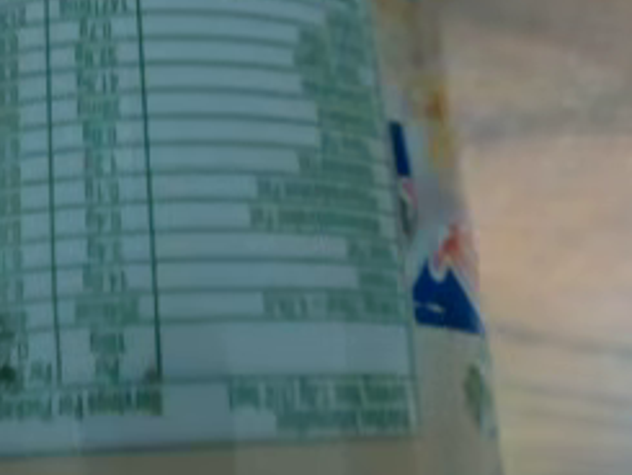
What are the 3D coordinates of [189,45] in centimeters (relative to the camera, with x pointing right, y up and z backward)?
(-1.0, 1.6, -6.9)

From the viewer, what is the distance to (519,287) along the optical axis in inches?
6.47

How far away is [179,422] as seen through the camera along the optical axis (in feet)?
0.197

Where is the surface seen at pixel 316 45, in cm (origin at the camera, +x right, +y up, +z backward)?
(0.0, 1.6, -7.5)

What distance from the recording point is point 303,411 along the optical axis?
0.064 m

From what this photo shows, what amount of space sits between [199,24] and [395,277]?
2.7 cm

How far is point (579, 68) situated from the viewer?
124 millimetres

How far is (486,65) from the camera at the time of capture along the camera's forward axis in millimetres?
122

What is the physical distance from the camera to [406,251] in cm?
7.5

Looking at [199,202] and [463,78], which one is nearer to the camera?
[199,202]

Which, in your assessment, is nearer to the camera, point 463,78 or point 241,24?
point 241,24

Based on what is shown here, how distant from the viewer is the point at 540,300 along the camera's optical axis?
6.60 inches

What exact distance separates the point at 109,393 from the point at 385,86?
3.8 centimetres

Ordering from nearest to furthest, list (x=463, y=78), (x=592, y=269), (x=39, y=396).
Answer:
1. (x=39, y=396)
2. (x=463, y=78)
3. (x=592, y=269)

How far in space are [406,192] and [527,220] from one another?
7.6 centimetres

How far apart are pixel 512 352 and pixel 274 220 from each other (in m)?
0.125

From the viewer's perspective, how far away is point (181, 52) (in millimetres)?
68

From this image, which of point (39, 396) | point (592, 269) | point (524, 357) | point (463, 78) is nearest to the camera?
point (39, 396)

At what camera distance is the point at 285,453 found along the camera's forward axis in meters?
0.063

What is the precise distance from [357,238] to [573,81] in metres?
0.066

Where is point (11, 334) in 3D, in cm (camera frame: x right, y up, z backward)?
(-2.3, -0.7, -6.0)

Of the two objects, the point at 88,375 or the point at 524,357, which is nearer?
the point at 88,375
